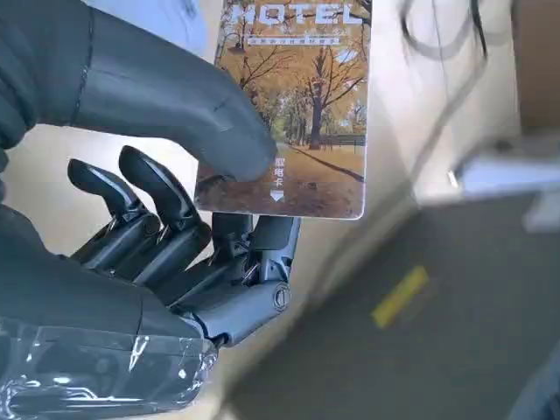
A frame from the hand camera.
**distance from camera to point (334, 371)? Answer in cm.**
30.8 centimeters

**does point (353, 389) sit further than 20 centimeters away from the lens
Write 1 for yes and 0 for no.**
1

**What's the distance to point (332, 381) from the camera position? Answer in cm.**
29.7 centimeters

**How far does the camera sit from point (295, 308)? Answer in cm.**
41.3 centimeters

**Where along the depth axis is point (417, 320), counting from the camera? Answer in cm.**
30.6 centimeters

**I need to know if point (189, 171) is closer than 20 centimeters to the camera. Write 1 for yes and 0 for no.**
0

